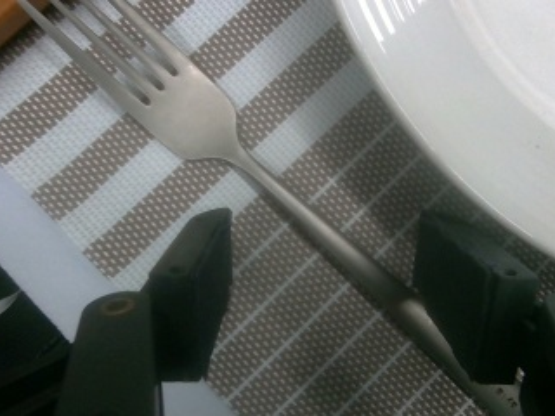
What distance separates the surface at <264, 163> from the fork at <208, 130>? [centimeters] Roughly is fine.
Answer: 2 centimeters
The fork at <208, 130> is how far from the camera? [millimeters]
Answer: 112 millimeters
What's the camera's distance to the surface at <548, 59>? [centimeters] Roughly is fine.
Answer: 11 centimeters
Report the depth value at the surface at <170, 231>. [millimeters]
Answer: 113 millimeters
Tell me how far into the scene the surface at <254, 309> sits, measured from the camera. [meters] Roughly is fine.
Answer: 0.11 meters
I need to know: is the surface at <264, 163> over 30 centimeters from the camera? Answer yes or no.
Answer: no
